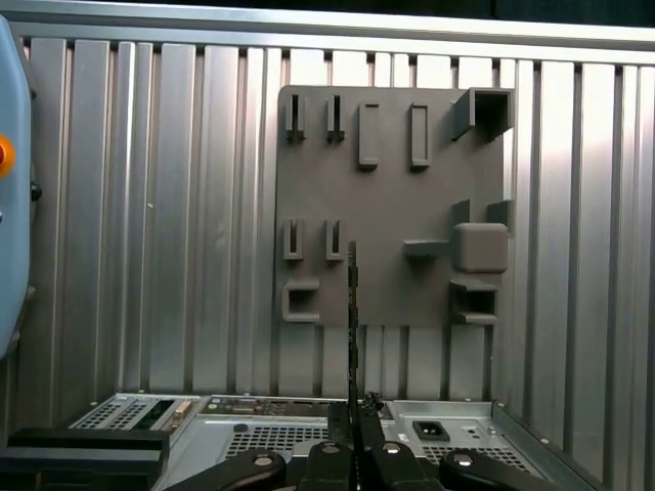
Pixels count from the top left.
Quick one: depth of the spot at (123, 226)? In mm, please.
Estimated at 368 millimeters.
Can you tell how far the spot at (482, 395) is from the camera? In mm, please.
377 millimeters, roughly.
I need to know which of the spot at (490, 232) and the spot at (221, 342) is farther from the camera.
The spot at (221, 342) sits farther back.
Distance of the spot at (248, 207) from the lens? In mm, please.
It's roughly 370 millimeters from the lens.
